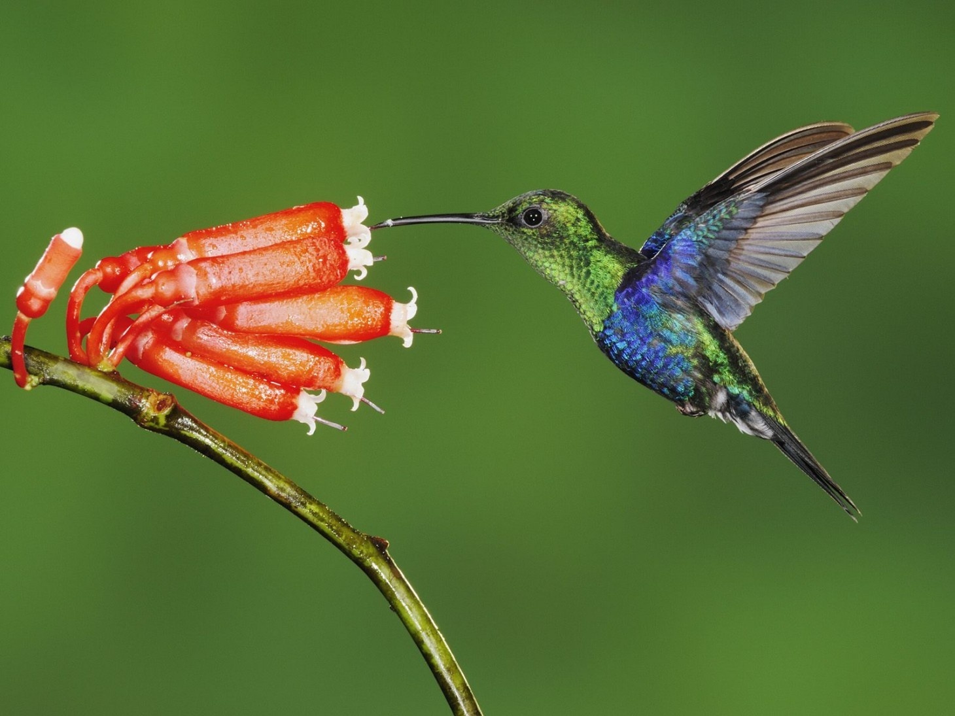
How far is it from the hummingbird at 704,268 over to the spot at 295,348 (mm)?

Close to 71 mm.

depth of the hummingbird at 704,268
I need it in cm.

I'd estimate 25.4 cm.

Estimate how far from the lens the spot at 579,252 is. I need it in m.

Its depth is about 0.241 m.

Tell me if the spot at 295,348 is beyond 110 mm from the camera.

Yes.

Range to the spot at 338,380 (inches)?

The depth is 9.2 in.

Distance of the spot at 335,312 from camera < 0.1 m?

No.

